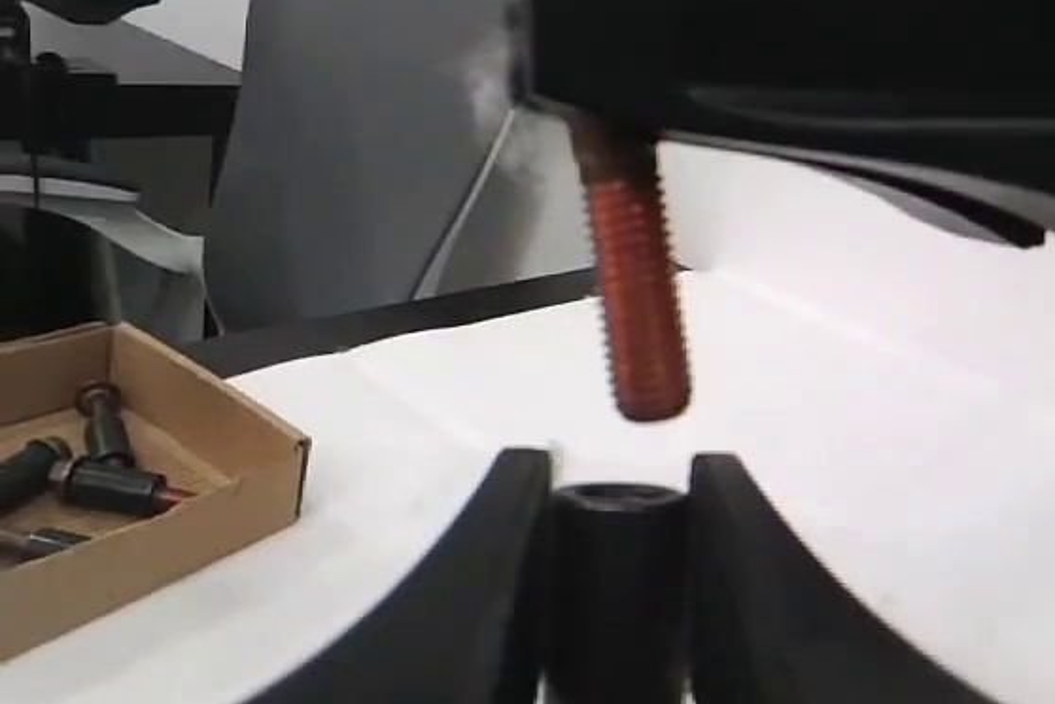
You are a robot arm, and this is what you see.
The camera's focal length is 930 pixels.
Operator: Could you tell me how long the copper-coloured bolt is in the real world in m? A rough figure will do.
Robot: 0.03 m
Operator: Does the black sleeve or the cardboard box sit farther from the camera?
(A) the black sleeve (B) the cardboard box
Robot: B
